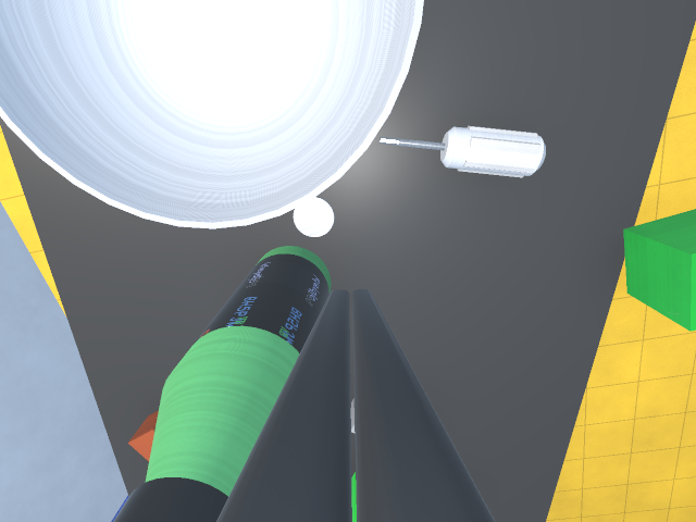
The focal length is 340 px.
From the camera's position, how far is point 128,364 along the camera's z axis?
25.0 cm

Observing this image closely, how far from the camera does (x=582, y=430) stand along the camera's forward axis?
0.848 feet

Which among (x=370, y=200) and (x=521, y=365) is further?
(x=521, y=365)

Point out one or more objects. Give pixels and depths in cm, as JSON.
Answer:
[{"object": "screwdriver", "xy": [485, 150], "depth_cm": 16.9}, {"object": "coin", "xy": [314, 218], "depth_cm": 20.3}, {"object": "bottle", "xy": [228, 389], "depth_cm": 10.1}, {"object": "bowl", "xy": [202, 97], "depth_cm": 18.0}]

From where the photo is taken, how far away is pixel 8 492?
452 millimetres

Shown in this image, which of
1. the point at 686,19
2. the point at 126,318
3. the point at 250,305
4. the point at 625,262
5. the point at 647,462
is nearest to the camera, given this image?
the point at 250,305

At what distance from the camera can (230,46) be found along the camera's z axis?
17.1cm

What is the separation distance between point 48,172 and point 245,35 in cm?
14.4

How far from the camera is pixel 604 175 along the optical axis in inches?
7.52

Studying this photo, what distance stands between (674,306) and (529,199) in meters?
0.092

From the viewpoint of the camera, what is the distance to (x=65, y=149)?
6.15 inches

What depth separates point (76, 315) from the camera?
23.6cm

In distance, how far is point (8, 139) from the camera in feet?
0.640

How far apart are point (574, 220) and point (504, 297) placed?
0.201 ft

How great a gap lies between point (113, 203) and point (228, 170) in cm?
5.5

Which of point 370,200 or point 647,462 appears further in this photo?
point 647,462

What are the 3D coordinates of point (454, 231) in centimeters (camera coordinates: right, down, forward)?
(6.4, -1.8, 20.5)

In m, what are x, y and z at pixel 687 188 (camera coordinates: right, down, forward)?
(0.194, -0.041, 0.193)
